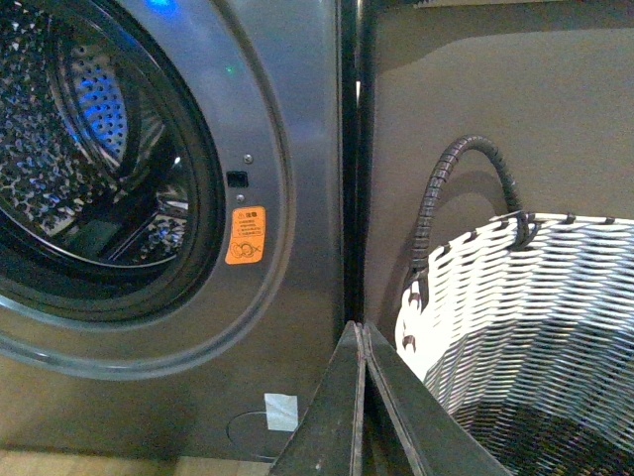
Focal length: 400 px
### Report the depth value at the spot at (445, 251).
11.7 in

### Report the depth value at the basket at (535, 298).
15.2 in

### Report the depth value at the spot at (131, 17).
11.5 in

